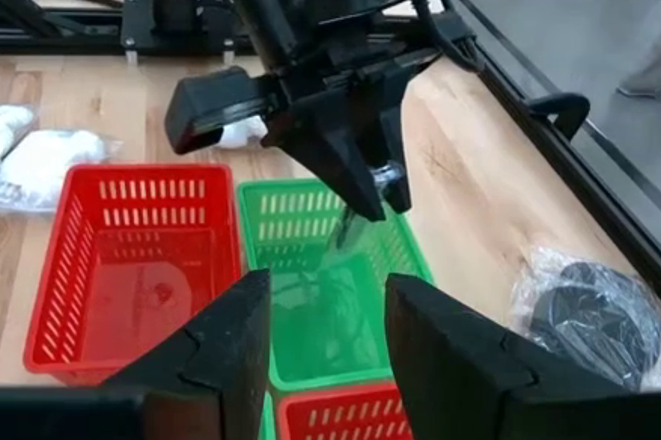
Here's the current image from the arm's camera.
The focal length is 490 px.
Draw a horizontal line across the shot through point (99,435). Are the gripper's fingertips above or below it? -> Above.
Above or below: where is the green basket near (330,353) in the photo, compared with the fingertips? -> Below.
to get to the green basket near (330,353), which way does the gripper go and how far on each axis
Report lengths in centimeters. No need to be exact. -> Right 2 cm / down 15 cm / forward 17 cm.
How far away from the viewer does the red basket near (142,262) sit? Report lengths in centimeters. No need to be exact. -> Around 36 cm.
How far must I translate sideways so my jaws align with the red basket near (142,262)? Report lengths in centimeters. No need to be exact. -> Left 11 cm.
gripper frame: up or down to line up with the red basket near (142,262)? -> Down.
